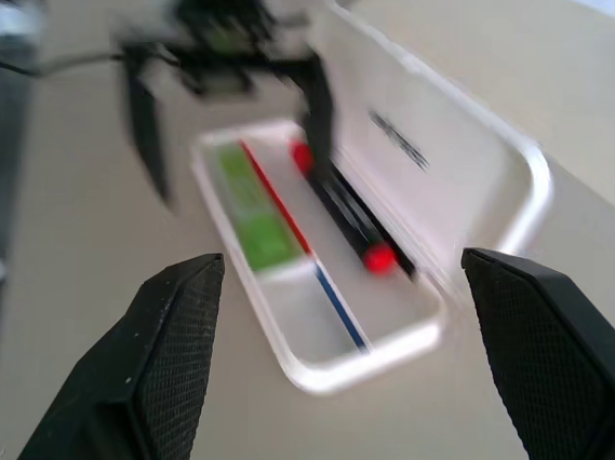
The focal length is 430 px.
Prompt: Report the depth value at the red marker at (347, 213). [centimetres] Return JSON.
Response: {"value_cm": 26.1}

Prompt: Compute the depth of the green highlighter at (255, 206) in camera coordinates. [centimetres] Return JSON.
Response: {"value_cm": 27.2}

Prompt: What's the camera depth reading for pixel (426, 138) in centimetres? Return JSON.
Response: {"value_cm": 21.5}

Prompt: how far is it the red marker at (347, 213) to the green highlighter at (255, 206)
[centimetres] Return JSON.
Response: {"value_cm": 5.9}

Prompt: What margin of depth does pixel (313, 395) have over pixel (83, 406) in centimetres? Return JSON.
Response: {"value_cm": 14.5}

